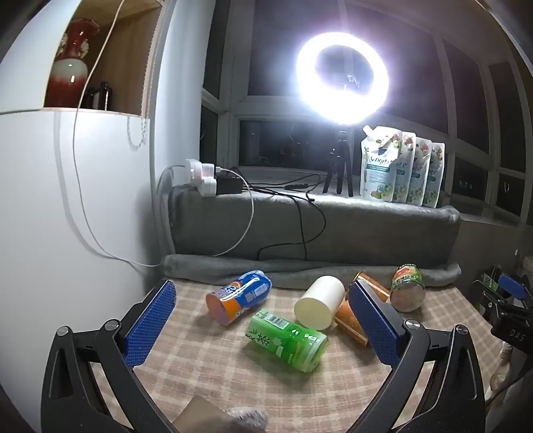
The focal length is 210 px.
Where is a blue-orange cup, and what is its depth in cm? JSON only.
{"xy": [238, 296], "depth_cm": 33.4}
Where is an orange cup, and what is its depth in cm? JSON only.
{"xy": [350, 321], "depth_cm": 29.1}
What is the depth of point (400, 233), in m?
0.429
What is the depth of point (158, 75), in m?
0.369
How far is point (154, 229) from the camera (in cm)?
49.0
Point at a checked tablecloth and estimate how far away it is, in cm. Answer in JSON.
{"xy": [207, 363], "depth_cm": 24.5}
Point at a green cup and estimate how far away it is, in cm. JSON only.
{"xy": [287, 340], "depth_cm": 24.7}
